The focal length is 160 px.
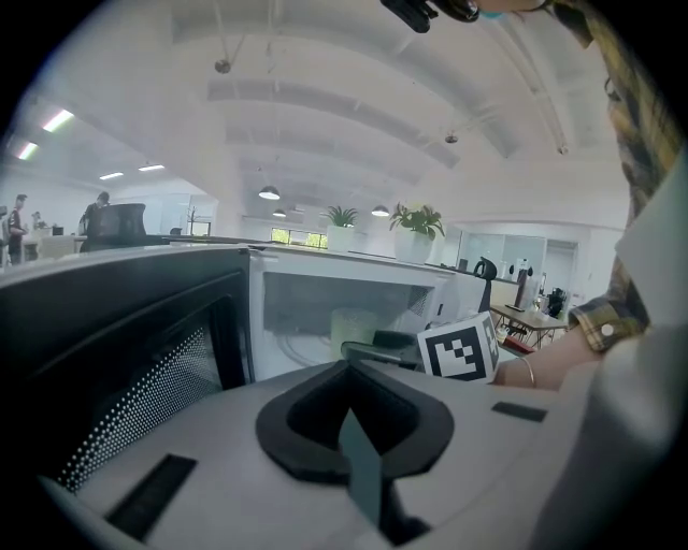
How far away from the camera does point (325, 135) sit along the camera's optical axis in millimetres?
2875

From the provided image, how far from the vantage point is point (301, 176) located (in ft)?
13.752

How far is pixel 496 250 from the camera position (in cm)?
350.1

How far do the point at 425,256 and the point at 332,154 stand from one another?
4256 mm

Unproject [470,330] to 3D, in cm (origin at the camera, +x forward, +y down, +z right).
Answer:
(12.7, 5.2, 11.8)

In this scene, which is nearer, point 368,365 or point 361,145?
point 368,365

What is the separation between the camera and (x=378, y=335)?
25.3cm

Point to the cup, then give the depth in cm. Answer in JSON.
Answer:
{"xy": [353, 324], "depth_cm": 23.7}

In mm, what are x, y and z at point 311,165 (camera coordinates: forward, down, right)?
(3800, -2953, -917)

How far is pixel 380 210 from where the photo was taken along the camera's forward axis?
425.1 centimetres

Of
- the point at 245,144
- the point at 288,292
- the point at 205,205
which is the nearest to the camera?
the point at 288,292

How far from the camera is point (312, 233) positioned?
5.608 metres

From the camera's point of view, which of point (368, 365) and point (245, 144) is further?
point (245, 144)

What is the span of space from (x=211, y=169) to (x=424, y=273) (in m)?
4.976

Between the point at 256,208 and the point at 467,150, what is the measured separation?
596.5 cm

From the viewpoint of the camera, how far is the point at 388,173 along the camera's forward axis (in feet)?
12.527

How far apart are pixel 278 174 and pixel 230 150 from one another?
1491 millimetres

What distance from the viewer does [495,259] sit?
3.531 m
